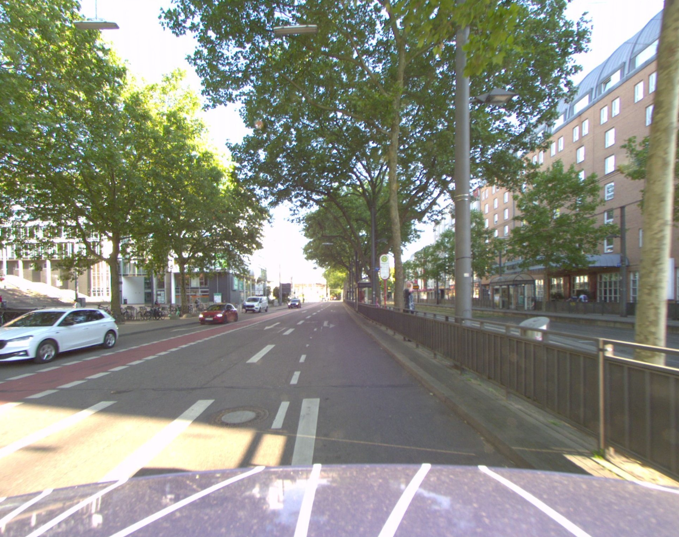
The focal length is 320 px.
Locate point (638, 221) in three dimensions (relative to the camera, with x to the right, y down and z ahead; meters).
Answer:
(28.19, -4.19, 33.26)

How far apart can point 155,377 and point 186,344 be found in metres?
5.35

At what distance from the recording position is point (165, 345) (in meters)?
11.7

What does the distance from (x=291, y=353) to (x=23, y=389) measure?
608 centimetres

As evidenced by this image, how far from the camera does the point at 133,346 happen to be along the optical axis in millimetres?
11766

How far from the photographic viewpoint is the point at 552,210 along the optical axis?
26.3 metres

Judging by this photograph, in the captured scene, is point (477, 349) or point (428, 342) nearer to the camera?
point (477, 349)

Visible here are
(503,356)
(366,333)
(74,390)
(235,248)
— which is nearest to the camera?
(503,356)

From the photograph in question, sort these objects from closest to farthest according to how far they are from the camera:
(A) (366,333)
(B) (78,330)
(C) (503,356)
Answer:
(C) (503,356) → (B) (78,330) → (A) (366,333)

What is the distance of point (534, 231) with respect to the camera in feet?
89.3

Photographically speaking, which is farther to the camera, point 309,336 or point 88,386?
point 309,336

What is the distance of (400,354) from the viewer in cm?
833

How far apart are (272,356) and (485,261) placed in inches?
1294

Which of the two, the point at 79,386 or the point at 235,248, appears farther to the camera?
the point at 235,248

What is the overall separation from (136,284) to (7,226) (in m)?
53.6

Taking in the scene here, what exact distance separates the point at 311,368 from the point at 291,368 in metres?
0.51

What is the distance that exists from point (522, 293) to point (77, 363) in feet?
104

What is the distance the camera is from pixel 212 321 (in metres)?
20.9

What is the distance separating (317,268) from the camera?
44.7 m

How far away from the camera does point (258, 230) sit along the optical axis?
3844 cm

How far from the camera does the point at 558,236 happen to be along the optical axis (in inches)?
977

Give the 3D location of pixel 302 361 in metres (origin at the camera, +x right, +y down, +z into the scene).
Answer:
(-0.99, 2.44, 8.17)

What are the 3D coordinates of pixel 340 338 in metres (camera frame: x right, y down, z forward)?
(0.00, 2.80, 12.55)
